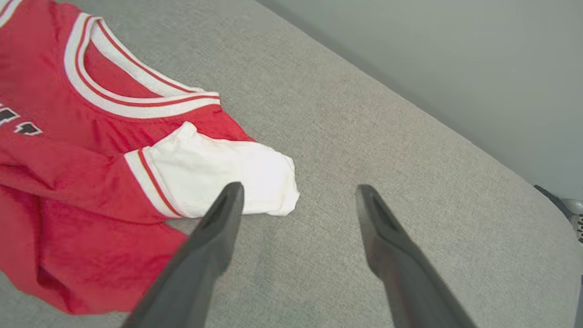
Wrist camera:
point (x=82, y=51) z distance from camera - 266 millimetres
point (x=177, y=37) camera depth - 303 millimetres
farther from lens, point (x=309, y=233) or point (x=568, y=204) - point (x=568, y=204)
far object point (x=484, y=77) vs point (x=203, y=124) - point (x=484, y=77)
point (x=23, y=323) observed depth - 213 millimetres
